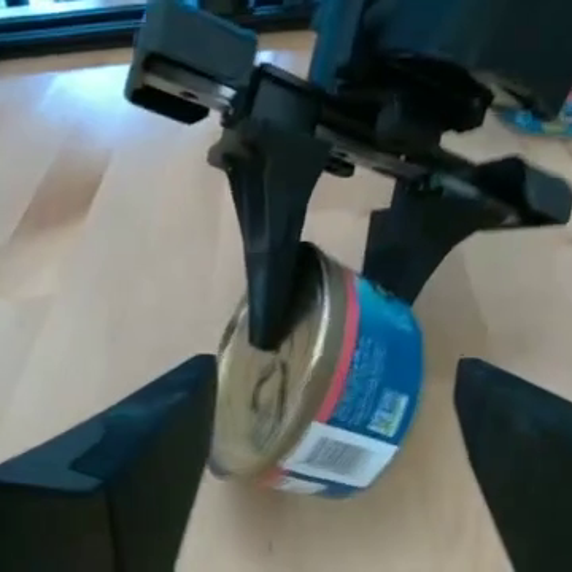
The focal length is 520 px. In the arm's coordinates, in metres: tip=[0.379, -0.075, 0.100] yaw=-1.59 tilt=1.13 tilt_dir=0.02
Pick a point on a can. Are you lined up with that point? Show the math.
Can: at (320, 398)
Spot straight below the gripper: (345, 556)
Gap right in the image ~ -0.004 m
Gap up in the image ~ 0.019 m
Image right, in the arm's axes = (cos(yaw), sin(yaw)) = (cos(-1.59), sin(-1.59)) = (-0.019, -1.000)
Image up, in the arm's axes = (-sin(yaw), cos(yaw)) = (1.000, -0.019)
Move = gap right * image right + gap up * image up = -0.004 * (-0.019, -1.000) + 0.019 * (1.000, -0.019) = (0.019, 0.004) m
Goal = tip + move = (0.379, -0.075) + (0.019, 0.004) = (0.398, -0.071) m
Length of the move = sqrt(0.019**2 + 0.004**2) = 0.019 m
Lined up (within 0.02 m)? 0.019 < 0.02, so yes
